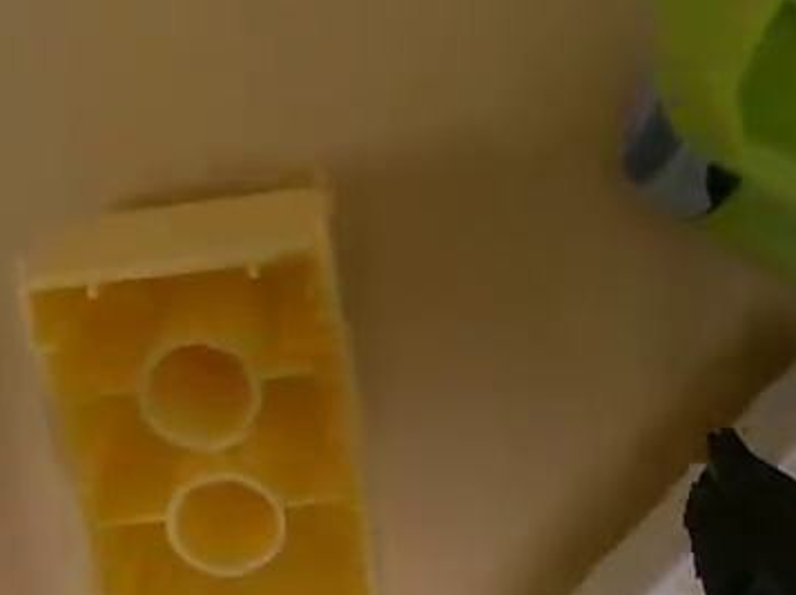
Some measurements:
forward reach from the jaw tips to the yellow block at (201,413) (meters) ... 0.009
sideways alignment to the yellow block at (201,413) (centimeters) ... left 1.2
